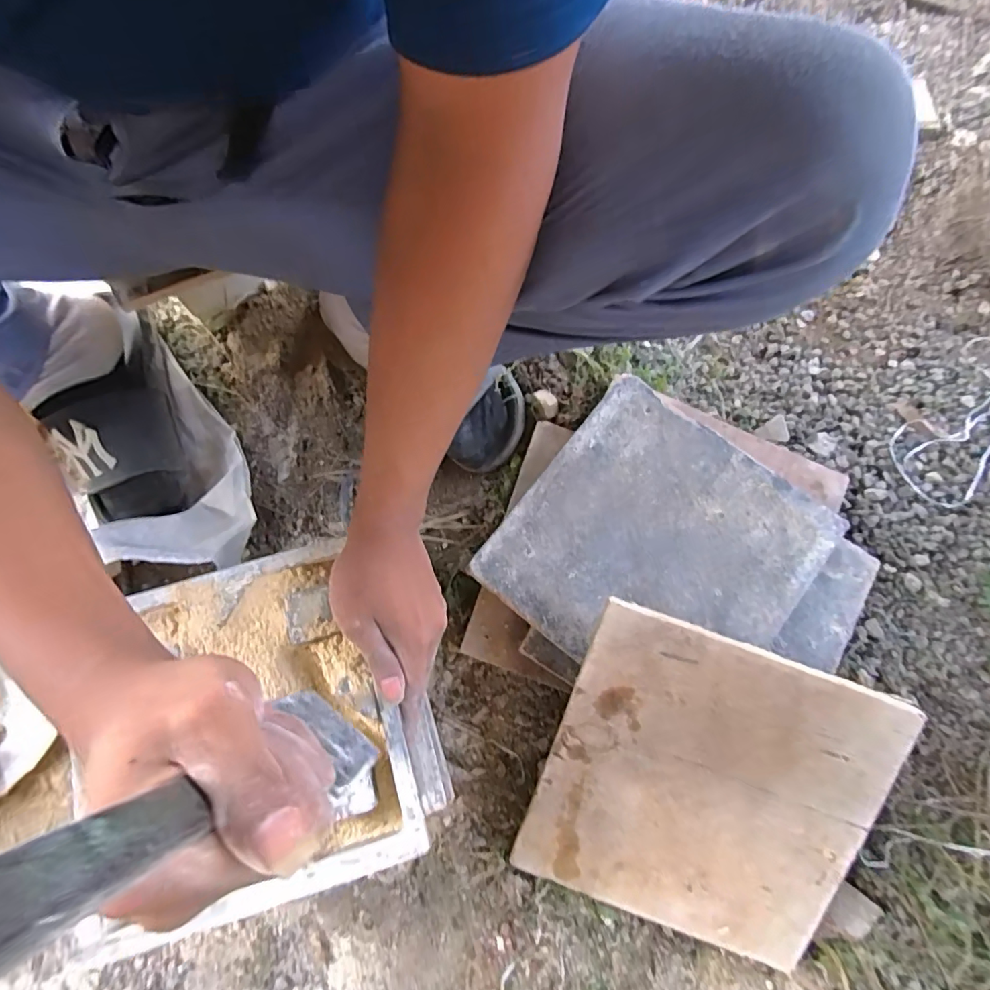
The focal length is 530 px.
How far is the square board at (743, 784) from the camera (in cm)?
41.6
